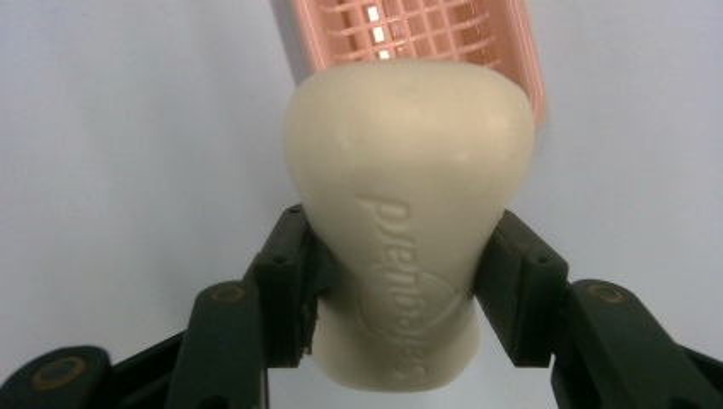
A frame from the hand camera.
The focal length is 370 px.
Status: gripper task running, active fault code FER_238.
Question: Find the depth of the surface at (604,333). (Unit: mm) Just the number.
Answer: 58

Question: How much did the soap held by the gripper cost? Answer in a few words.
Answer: Can't tell from the photo

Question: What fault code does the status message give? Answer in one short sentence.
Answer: The active fault code is FER_238.

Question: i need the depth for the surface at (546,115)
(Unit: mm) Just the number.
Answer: 181

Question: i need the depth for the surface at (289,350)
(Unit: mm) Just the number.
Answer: 75

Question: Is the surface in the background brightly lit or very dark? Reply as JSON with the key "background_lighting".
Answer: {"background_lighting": "brightly lit"}

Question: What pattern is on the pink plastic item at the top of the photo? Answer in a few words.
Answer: An open grid pattern

